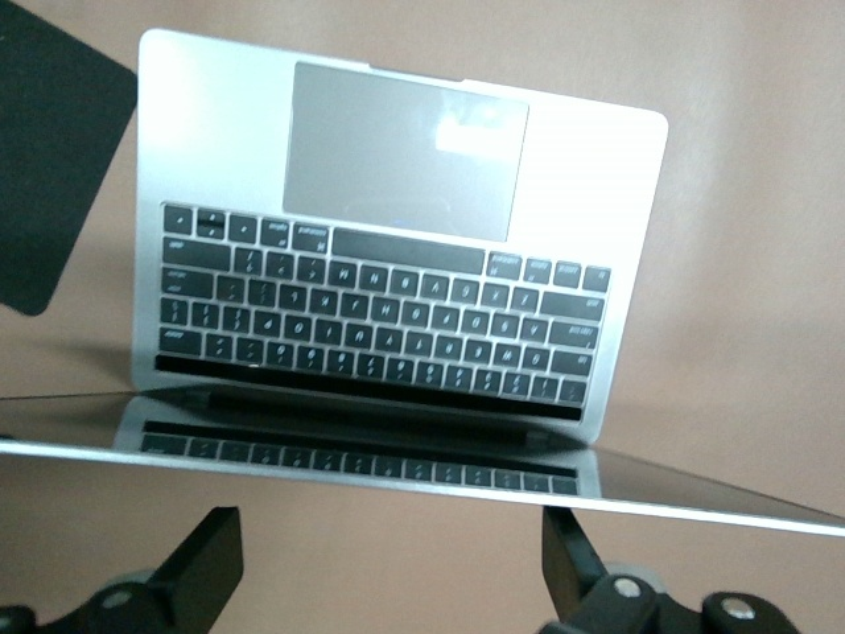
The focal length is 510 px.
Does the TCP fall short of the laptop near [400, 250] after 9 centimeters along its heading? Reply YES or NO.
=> YES
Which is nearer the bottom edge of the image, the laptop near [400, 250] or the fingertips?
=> the fingertips
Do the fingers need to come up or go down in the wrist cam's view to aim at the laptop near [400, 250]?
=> up
